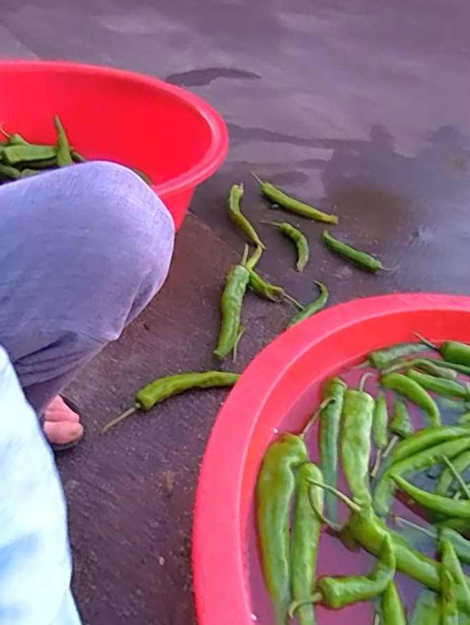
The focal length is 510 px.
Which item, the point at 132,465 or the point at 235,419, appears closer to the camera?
the point at 235,419

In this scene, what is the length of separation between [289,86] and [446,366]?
134.5 cm

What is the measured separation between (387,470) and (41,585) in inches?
16.93

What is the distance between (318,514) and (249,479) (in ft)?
0.249

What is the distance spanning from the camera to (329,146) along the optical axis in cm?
145.8

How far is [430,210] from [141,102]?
742 millimetres

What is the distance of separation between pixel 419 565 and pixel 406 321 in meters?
0.310

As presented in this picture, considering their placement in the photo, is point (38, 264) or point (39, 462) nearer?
point (39, 462)

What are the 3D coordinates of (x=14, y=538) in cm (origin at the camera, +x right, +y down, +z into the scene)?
(-8.7, 9.0, 20.3)

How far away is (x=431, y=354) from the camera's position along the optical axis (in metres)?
0.691

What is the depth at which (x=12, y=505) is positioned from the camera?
20.4cm

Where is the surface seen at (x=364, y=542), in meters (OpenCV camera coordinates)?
(0.123, 0.219, 0.488)

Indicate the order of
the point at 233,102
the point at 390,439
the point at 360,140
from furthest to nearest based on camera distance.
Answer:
the point at 233,102
the point at 360,140
the point at 390,439

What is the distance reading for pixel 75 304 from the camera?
0.353 m

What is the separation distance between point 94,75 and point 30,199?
853 mm

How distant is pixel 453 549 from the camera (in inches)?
19.19

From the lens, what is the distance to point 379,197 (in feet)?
4.156

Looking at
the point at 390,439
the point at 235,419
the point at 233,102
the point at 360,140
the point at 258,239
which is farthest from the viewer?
the point at 233,102

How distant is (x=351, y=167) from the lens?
1.409 metres

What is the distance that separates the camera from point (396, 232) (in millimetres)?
1146

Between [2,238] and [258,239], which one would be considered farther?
[258,239]

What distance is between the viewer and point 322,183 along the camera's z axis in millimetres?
1282

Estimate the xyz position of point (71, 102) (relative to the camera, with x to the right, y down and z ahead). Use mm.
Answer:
(-355, -457, 1085)
